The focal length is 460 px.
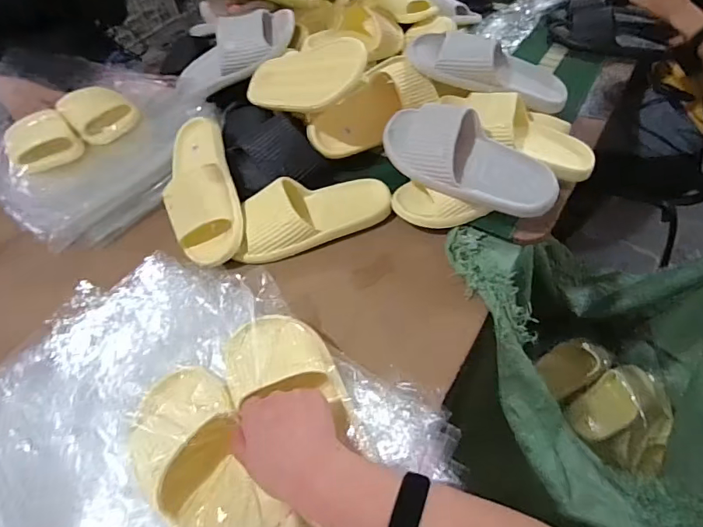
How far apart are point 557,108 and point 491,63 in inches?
6.12

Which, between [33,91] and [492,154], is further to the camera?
[33,91]

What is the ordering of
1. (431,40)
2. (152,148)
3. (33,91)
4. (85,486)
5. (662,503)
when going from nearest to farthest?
(85,486)
(662,503)
(431,40)
(152,148)
(33,91)

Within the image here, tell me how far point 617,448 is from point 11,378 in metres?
0.99

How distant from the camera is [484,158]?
61.8cm

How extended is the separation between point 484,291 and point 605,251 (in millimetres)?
1168

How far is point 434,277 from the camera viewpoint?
0.63 m

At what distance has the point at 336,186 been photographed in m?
0.74

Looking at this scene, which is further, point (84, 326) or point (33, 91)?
point (33, 91)

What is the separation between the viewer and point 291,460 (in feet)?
1.36

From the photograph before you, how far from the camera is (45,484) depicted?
50.4 cm

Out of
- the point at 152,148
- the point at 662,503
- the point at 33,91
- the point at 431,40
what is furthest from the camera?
the point at 33,91

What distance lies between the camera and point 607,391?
90.1 centimetres

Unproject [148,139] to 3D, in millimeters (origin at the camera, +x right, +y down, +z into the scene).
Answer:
(-357, -230, 873)

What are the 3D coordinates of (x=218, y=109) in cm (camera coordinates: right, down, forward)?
(-23.7, -28.7, 85.9)

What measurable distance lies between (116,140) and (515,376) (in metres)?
0.80

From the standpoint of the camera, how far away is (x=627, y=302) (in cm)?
92.5

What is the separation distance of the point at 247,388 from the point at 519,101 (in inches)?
21.50

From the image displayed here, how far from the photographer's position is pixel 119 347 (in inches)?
22.69

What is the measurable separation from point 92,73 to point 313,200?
0.67m

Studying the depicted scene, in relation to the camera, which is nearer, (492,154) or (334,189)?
(492,154)

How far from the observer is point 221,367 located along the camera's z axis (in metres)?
0.56

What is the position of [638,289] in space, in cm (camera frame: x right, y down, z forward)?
(61.5, 5.6, 91.0)
